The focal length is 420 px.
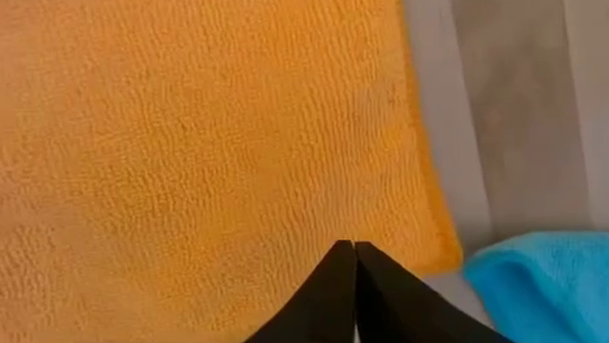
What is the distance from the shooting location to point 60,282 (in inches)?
5.21

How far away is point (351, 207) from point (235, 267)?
46 millimetres

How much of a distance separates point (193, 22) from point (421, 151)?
0.090 meters

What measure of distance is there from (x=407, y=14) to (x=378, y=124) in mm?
40

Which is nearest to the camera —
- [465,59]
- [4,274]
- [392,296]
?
[392,296]

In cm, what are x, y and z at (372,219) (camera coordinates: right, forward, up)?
(2.5, 15.0, -1.8)

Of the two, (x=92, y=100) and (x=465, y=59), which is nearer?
(x=92, y=100)

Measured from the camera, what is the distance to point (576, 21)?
6.34 inches

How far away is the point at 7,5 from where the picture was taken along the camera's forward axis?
12.6 centimetres

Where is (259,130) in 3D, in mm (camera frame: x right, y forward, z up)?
(-15, 141, 14)

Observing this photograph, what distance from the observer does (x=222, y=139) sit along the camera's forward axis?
139 millimetres

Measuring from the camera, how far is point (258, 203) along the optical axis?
143mm

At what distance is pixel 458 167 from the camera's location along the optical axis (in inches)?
6.11

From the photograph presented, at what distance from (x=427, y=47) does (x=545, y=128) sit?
5.9 cm

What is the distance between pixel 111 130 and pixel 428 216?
11.3cm

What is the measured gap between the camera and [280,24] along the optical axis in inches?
5.53

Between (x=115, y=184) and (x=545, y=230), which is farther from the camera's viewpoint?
(x=545, y=230)

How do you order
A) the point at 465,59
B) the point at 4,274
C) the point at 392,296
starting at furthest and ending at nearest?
1. the point at 465,59
2. the point at 4,274
3. the point at 392,296

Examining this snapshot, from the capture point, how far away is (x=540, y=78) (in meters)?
0.160

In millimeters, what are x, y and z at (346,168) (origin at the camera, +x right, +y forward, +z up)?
(15, 147, 1)

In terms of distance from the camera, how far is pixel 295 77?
14.2cm

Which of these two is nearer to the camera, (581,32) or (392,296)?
(392,296)

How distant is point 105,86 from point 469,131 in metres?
0.126
